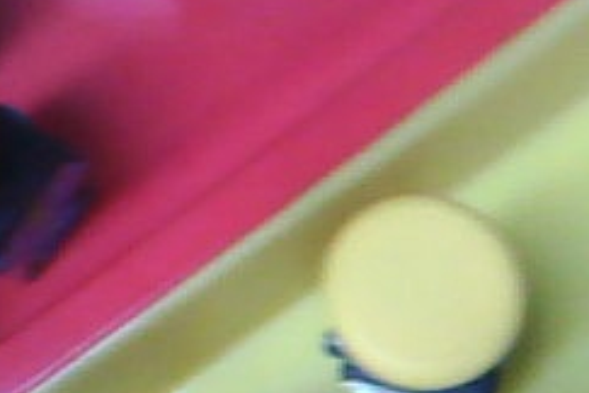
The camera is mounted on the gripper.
the yellow button at <420, 280> width across: 0.037 m.
